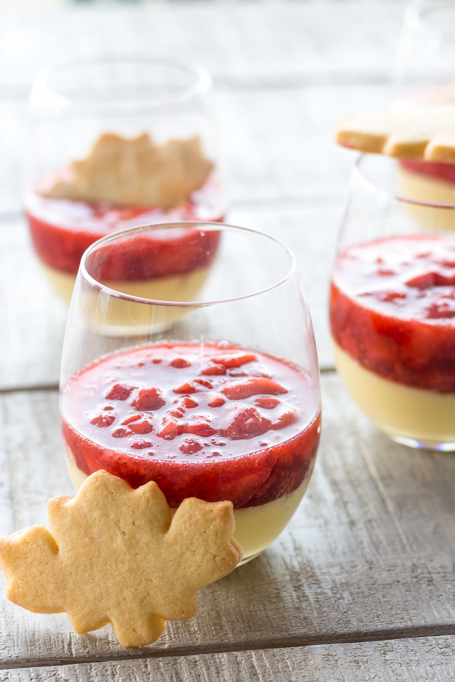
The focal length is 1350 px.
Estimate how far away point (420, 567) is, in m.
0.487
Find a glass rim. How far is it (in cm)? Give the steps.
Position in the image: (168, 226)
Endpoints: (80, 265), (295, 261)
Size in pixels = √((295 − 80)² + (265 − 261)²) = 215 px
Actual size ≈ 7.3 cm
Depth = focal length × actual size / size in pixels = 1350 × 7.3 / 215 = 45.8 cm
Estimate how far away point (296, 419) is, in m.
0.459
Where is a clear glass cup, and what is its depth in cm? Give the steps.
Position in the image: (193, 370)
Endpoints: (136, 228), (264, 545)
Size in pixels = √((264 − 136)² + (545 − 228)²) = 342 px
Actual size ≈ 11.7 cm
Depth = focal length × actual size / size in pixels = 1350 × 11.7 / 342 = 46.2 cm
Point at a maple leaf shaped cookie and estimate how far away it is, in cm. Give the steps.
Position in the image: (135, 172)
Endpoints: (41, 190), (213, 164)
Size in pixels = √((213 − 41)² + (190 − 164)²) = 174 px
Actual size ≈ 8.2 cm
Depth = focal length × actual size / size in pixels = 1350 × 8.2 / 174 = 63.6 cm
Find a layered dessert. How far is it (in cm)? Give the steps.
Position in the image: (198, 429)
Endpoints: (63, 395), (314, 456)
Size in pixels = √((314 − 63)² + (456 − 395)²) = 258 px
Actual size ≈ 8.7 cm
Depth = focal length × actual size / size in pixels = 1350 × 8.7 / 258 = 45.5 cm
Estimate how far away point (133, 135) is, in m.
0.635
